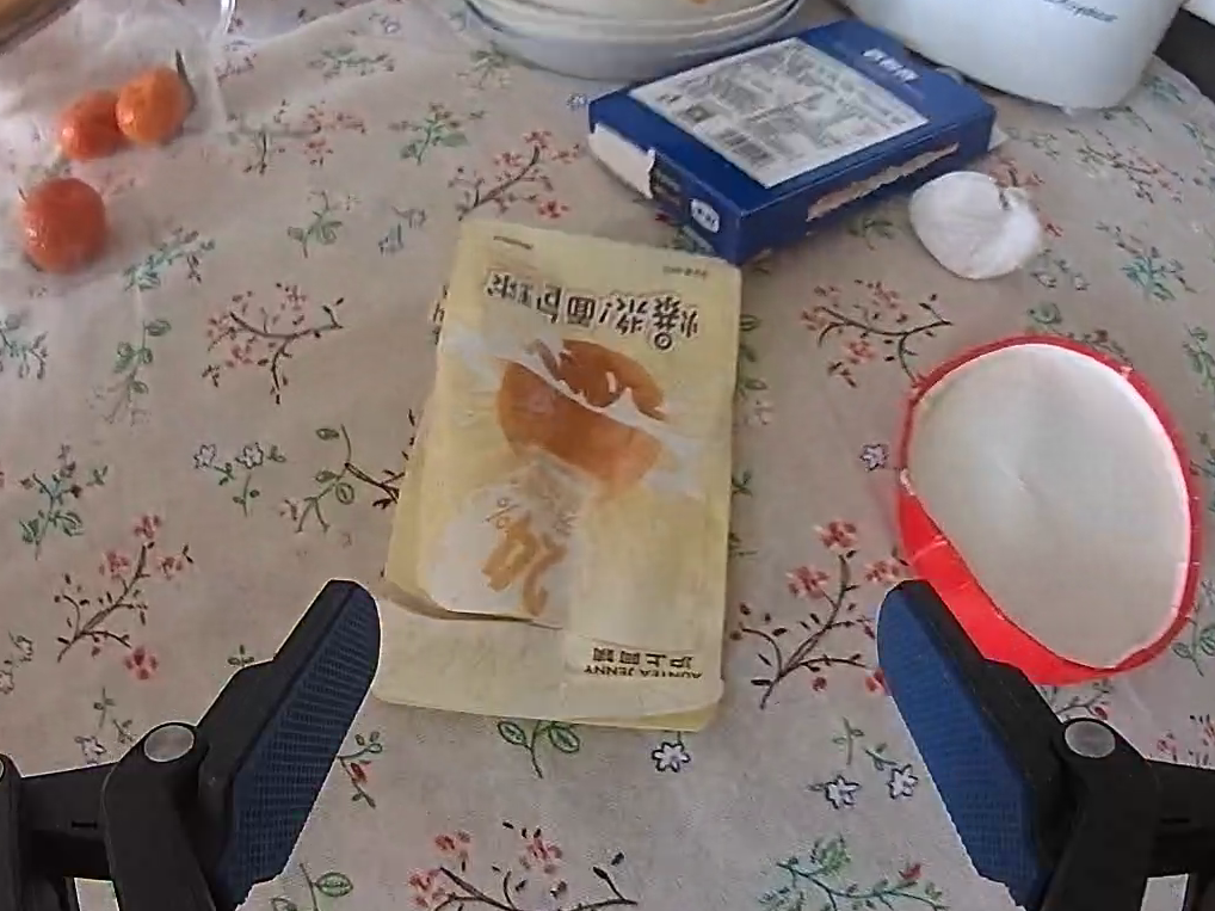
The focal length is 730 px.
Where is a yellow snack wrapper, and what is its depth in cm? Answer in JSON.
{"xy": [573, 473], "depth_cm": 20.1}
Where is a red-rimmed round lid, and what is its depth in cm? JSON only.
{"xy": [1050, 503], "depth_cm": 21.0}
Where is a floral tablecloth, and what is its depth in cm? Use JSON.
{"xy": [203, 425], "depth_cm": 21.2}
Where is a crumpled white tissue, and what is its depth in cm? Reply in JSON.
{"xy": [975, 222], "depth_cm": 24.0}
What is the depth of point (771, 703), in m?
0.179
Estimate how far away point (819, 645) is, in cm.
18.7
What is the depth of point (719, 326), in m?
0.228
